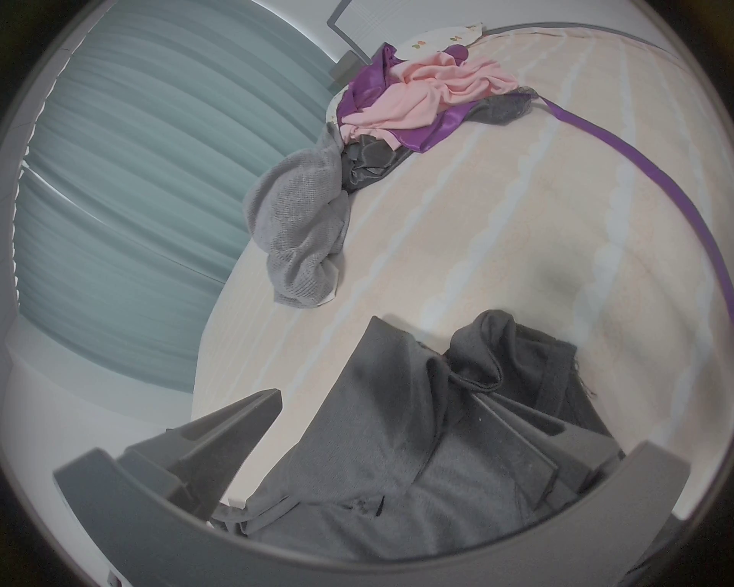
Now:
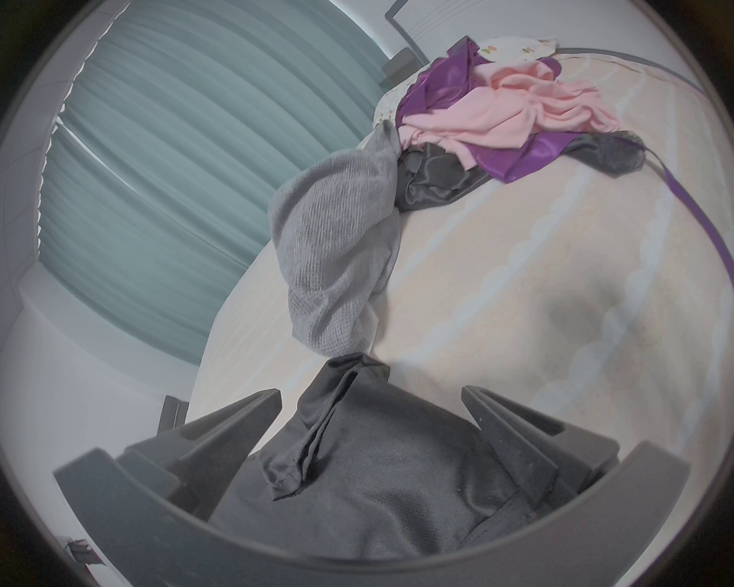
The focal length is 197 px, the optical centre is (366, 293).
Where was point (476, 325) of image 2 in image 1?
[402, 247]
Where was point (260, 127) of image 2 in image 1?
[220, 145]
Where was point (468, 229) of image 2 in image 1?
[396, 190]
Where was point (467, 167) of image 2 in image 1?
[394, 148]
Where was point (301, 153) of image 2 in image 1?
[262, 164]
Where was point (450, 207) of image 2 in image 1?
[384, 180]
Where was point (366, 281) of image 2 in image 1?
[324, 241]
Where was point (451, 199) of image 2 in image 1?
[384, 174]
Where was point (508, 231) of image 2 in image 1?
[422, 184]
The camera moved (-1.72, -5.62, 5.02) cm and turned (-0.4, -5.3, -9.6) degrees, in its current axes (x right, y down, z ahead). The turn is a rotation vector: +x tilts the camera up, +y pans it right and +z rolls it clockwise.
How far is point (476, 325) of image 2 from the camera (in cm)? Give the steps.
Same point in image 1: (402, 247)
Lens distortion: too large to triangulate
Depth ≈ 11.9 cm
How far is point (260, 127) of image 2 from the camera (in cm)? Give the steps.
Same point in image 1: (220, 145)
Lens distortion: too large to triangulate
Depth ≈ 84.8 cm
